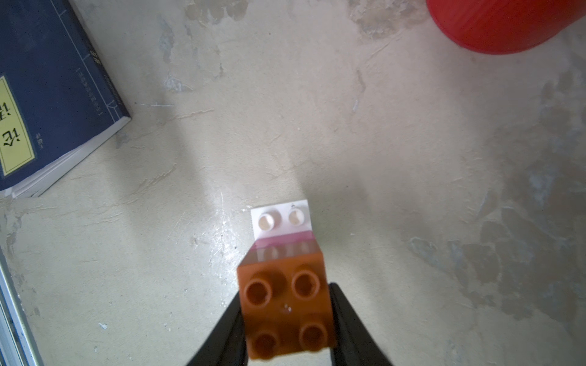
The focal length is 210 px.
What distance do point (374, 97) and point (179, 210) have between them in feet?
0.63

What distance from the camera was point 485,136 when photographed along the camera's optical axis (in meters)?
0.15

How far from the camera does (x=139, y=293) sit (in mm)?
194

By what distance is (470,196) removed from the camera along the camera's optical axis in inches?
6.14

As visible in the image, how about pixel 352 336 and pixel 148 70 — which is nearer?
pixel 352 336

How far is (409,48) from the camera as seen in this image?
16.3 centimetres

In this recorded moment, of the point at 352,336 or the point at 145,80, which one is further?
the point at 145,80

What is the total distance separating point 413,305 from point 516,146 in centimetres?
13.5

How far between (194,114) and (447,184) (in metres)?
0.22

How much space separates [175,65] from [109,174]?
0.12 meters

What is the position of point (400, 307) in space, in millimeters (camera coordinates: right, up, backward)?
(87, -92, -161)

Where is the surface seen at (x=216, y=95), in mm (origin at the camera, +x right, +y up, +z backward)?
(-65, 72, -184)

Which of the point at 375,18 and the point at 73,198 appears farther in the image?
the point at 73,198

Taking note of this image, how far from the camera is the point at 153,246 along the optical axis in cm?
19.2

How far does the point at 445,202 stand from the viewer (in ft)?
0.52

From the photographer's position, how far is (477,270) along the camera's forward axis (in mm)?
154

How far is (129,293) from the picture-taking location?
195 mm

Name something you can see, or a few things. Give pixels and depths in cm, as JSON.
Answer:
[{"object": "brown square studded plastic brick", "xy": [285, 310], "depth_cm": 7.6}]
